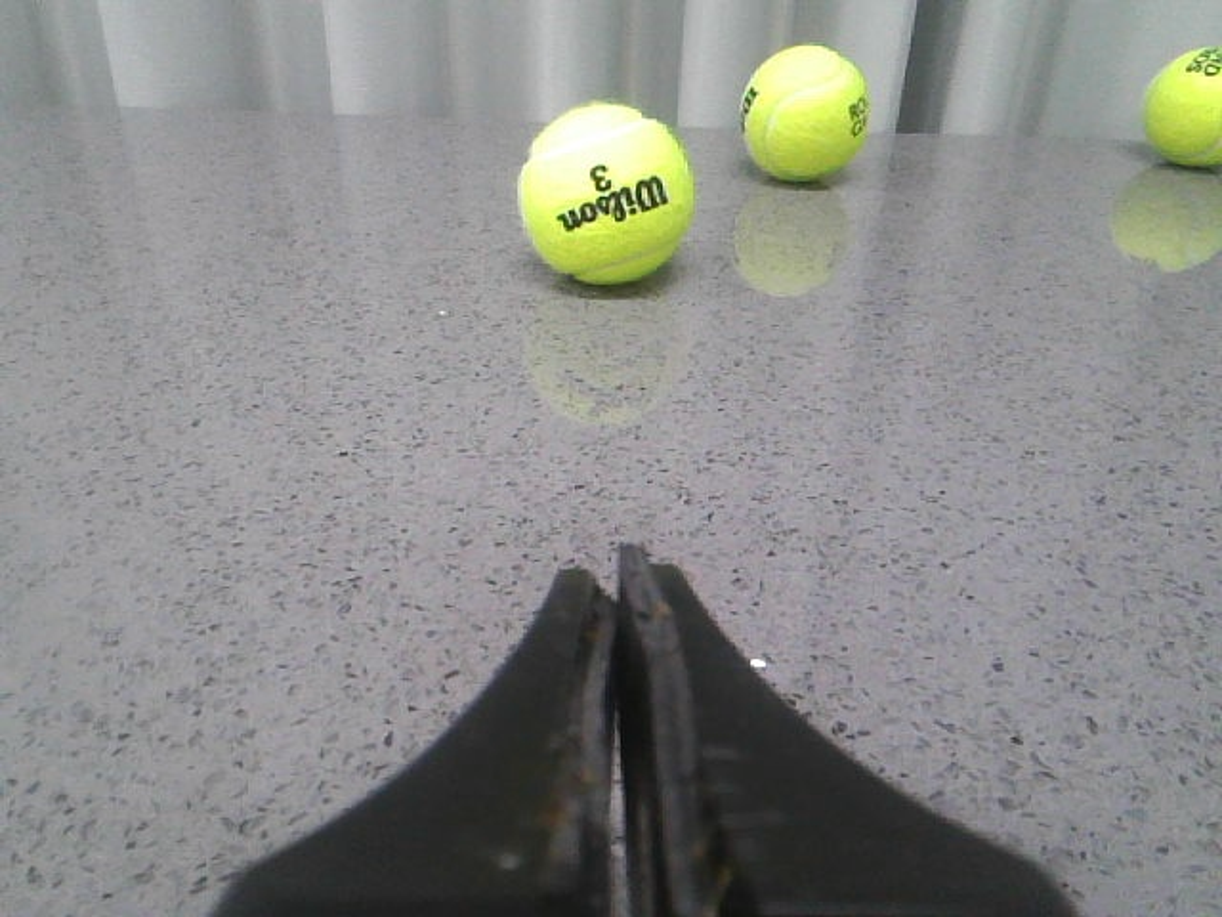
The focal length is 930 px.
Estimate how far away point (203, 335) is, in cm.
33.1
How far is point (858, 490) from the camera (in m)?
0.25
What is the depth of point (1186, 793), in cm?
17.0
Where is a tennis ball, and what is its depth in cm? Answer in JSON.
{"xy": [604, 182], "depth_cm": 34.3}
